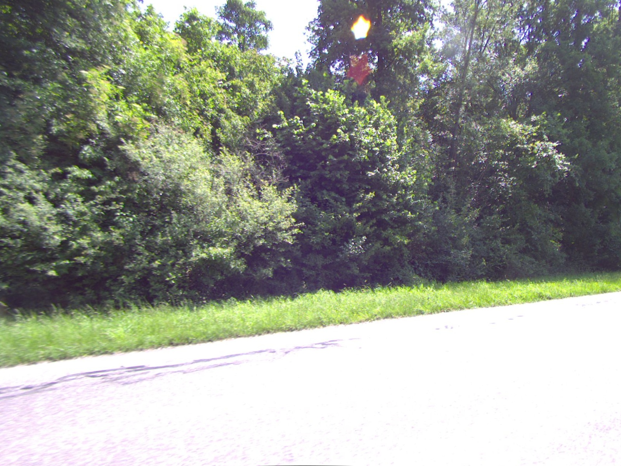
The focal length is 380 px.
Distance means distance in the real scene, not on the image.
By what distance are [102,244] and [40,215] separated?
107 cm

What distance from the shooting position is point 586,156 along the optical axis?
1733 centimetres

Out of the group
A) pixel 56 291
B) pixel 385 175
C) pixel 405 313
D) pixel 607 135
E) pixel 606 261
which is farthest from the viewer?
pixel 606 261

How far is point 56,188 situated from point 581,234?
73.9 feet

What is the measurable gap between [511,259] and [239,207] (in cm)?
1117

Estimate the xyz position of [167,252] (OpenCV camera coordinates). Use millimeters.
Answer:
(-3017, 393, 8062)

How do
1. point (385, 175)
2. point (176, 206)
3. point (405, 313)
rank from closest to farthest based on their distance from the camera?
point (405, 313)
point (176, 206)
point (385, 175)

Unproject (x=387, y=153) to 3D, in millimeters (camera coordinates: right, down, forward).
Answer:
(2469, -2464, 12330)

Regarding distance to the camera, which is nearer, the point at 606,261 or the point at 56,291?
the point at 56,291

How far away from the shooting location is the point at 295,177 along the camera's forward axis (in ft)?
39.9

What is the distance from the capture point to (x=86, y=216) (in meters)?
7.05

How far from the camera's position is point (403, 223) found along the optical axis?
11.7m

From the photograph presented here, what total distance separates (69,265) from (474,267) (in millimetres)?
12938

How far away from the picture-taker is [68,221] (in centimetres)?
719

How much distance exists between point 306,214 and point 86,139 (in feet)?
18.2

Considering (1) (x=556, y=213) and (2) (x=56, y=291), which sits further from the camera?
(1) (x=556, y=213)

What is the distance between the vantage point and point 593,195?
69.8 feet

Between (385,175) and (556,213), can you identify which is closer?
(385,175)

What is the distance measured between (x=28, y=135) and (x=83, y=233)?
10.9 ft

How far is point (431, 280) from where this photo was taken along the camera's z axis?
11.0 metres

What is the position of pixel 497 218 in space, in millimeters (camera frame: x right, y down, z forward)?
(7517, -564, 15456)

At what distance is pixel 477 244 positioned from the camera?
14754mm

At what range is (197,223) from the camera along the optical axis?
910 centimetres
